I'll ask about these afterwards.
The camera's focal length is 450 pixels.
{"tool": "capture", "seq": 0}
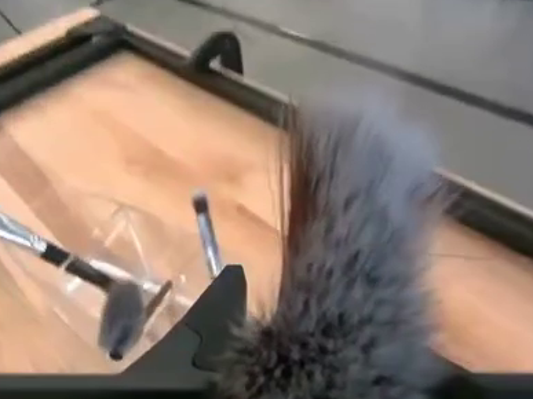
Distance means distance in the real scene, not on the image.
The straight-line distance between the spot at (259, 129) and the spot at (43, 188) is 21.3cm.
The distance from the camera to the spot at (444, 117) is 179.0cm.
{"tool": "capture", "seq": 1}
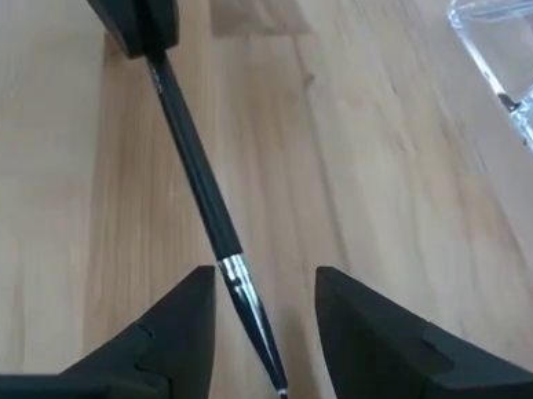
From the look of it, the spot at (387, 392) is 7.1cm from the camera.
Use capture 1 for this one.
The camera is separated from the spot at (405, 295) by 13.1cm.
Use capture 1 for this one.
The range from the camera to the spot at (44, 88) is 15.7cm.
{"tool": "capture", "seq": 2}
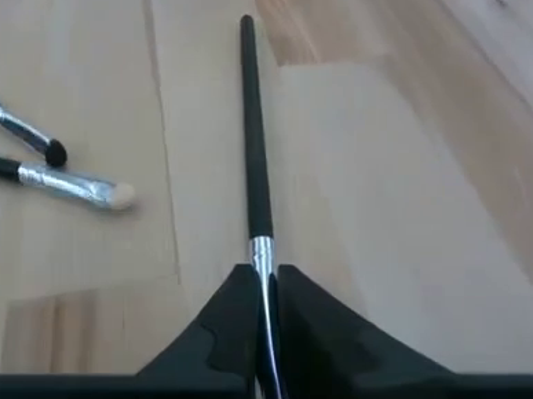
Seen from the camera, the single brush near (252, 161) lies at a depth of 13.5cm.
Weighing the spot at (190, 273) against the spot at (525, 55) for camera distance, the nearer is the spot at (190, 273).
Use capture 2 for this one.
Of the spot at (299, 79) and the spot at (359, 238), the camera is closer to the spot at (359, 238).
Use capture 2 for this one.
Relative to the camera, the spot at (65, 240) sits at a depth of 12.1cm.
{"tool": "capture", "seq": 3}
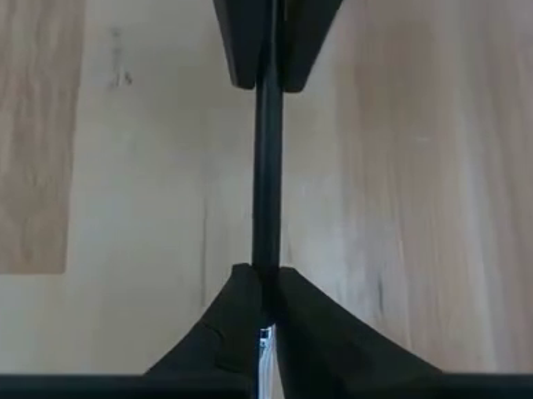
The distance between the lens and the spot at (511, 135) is 15.5cm.
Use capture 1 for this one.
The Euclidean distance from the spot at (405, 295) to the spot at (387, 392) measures 6.4cm.
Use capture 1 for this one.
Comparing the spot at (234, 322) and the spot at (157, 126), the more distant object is the spot at (157, 126).
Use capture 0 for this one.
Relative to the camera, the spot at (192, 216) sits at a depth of 36.8cm.
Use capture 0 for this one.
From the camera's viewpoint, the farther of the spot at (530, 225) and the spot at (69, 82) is the spot at (69, 82).
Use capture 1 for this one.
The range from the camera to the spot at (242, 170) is 14.6cm.
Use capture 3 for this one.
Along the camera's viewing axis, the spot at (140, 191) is 13.8cm out.
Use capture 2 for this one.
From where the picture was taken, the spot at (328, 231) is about 12.6cm away.
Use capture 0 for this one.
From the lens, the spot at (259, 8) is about 255.7cm away.
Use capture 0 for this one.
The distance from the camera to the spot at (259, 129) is 44.0cm.
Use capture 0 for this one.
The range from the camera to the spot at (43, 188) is 40.0cm.
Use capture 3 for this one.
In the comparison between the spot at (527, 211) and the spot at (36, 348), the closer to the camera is the spot at (36, 348).
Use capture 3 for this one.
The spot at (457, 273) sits 14.2cm from the camera.
